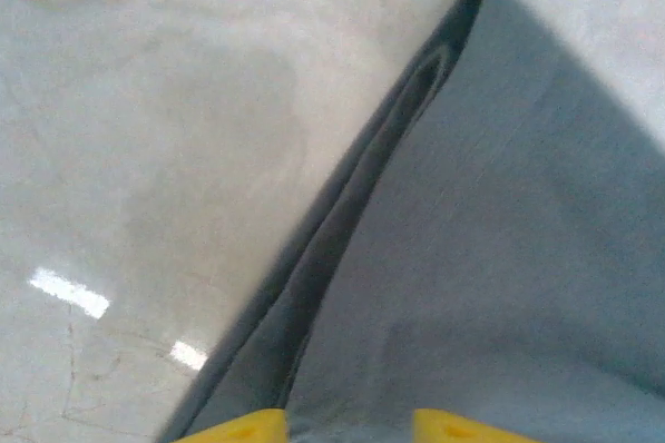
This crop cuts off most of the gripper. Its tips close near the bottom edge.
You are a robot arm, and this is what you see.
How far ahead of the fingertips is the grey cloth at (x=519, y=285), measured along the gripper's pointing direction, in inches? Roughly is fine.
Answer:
approximately 2 in
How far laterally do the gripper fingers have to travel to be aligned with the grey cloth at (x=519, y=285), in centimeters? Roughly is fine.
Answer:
5 cm to the right
